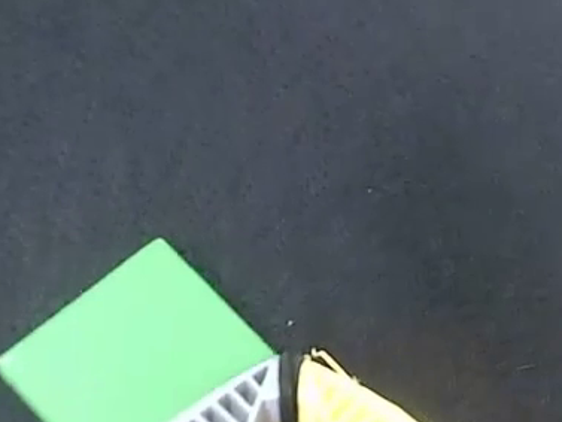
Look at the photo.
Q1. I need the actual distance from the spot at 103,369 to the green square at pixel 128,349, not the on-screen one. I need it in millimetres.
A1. 6 mm

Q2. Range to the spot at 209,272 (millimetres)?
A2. 144 mm

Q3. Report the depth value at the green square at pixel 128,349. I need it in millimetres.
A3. 130 mm

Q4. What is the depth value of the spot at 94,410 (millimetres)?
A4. 125 mm

